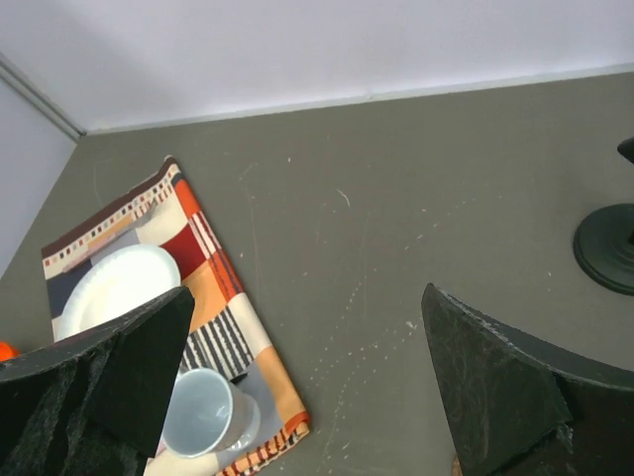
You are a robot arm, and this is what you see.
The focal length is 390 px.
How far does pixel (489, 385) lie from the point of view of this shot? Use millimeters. Roughly 94 millimeters.
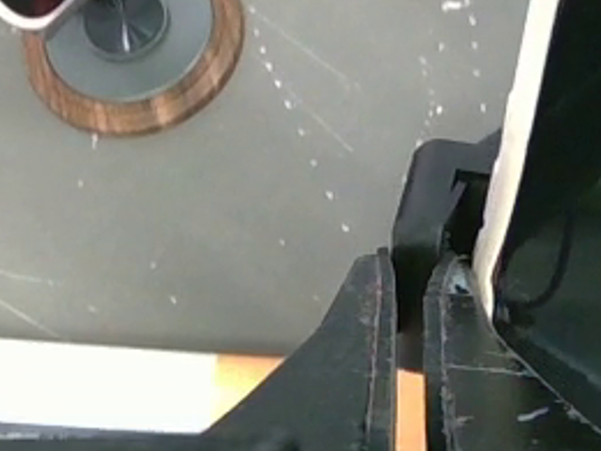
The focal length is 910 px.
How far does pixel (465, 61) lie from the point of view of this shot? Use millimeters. Roughly 372 millimeters.
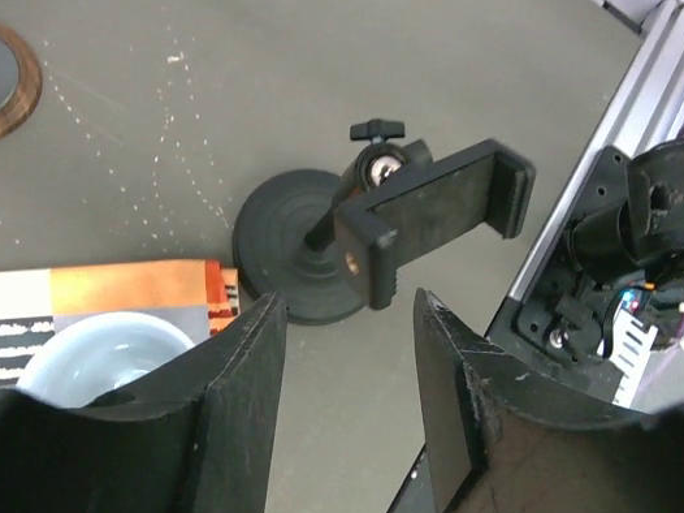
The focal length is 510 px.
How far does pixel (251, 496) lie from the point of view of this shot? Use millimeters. Roughly 107 millimeters.
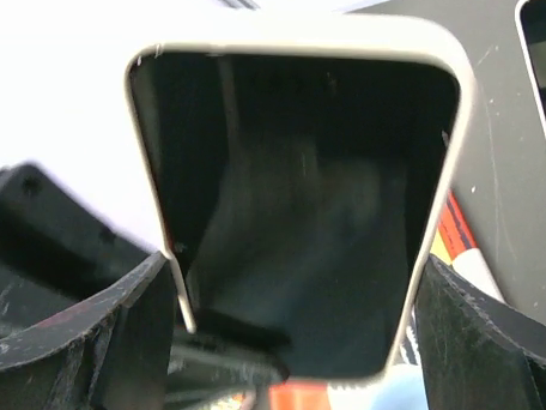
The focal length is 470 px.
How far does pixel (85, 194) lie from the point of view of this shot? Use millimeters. Roughly 803 millimeters.
